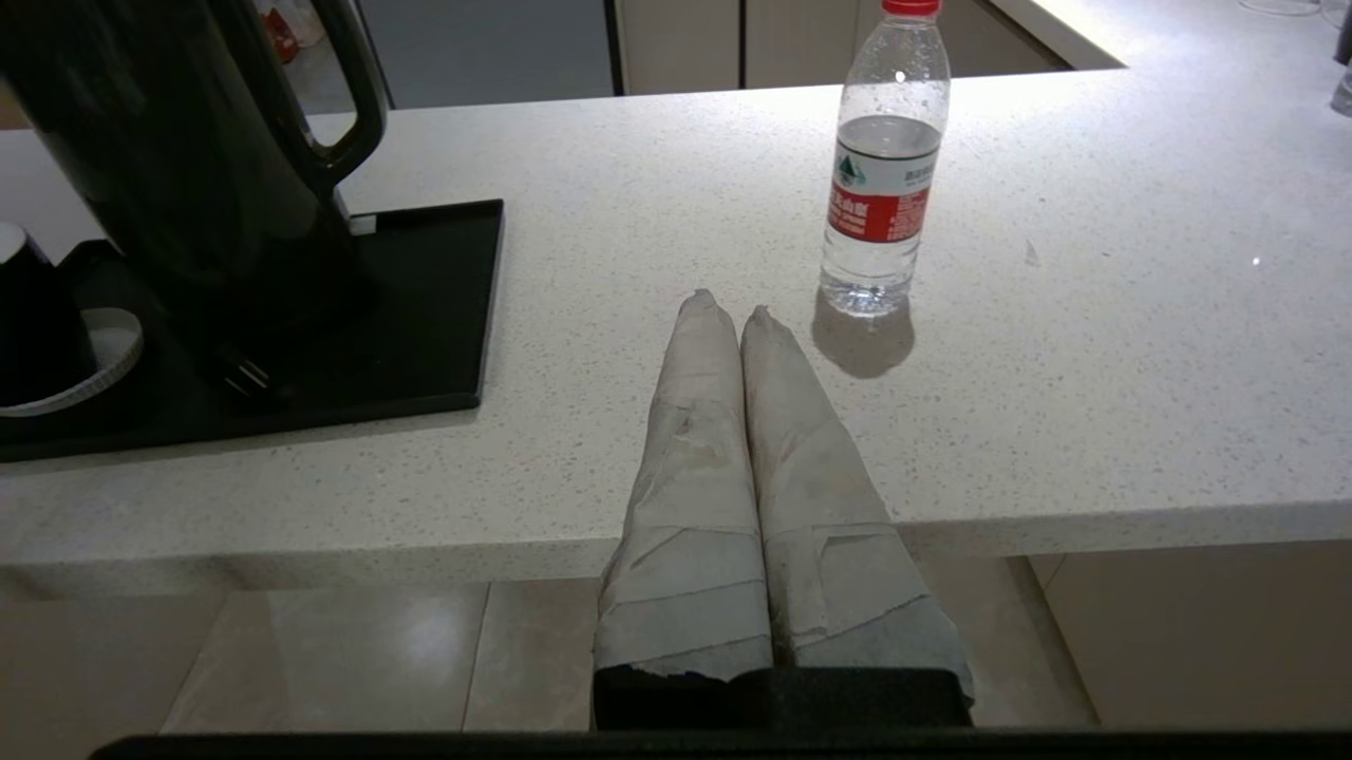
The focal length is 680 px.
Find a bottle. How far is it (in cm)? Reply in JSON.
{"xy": [883, 179], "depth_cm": 39.6}
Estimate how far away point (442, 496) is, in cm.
37.2
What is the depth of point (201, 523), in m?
0.368
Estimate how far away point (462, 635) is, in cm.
112.1
